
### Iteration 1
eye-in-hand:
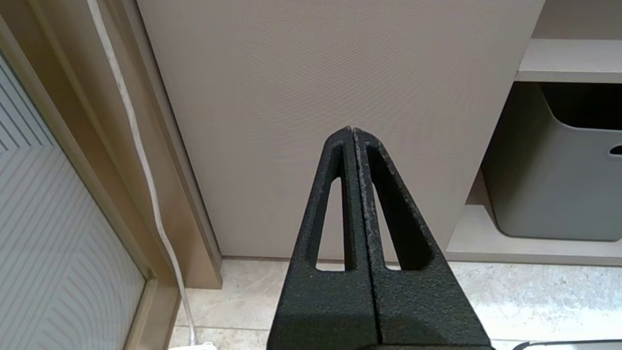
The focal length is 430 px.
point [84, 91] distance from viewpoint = 453 millimetres.
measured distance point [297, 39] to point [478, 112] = 235 millimetres.

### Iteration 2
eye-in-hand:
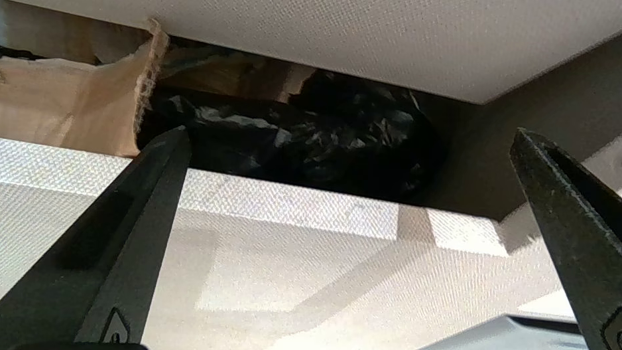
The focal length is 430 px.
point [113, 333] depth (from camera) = 79 millimetres.
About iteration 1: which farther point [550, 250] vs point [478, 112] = Point [550, 250].
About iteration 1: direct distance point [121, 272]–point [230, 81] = 334 millimetres.
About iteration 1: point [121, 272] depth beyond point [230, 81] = 127 millimetres.
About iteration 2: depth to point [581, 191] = 94 millimetres.
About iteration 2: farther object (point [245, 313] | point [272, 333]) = Point [272, 333].
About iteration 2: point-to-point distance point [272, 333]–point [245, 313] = 48 millimetres.
